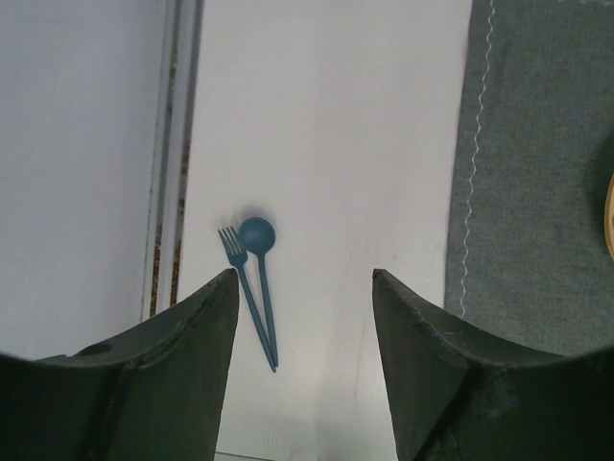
Prompt: For the spot at pixel column 547, row 84 and the spot at pixel column 11, row 274, how much farther from the camera is the first?
Response: 4.1 inches

Prompt: Tell me the distance between the camera and the spot at pixel column 301, row 140.
Response: 16.8 inches

Prompt: depth from camera for the spot at pixel column 501, row 231
Response: 16.3 inches

Prompt: What's the distance from my viewpoint to the spot at pixel column 470, row 231?
Response: 16.4 inches

Prompt: depth from camera for the spot at pixel column 531, row 339
Response: 16.5 inches

Prompt: Estimate how far the spot at pixel column 470, row 231 lies from the spot at pixel column 140, row 116 in the physical scene.
Response: 16.3 inches

Prompt: How far back from the lens is the spot at pixel column 140, row 116?
Response: 17.8 inches

Prompt: Measure how far the spot at pixel column 301, row 140 and the spot at pixel column 531, row 339 are from each other.
Response: 13.6 inches

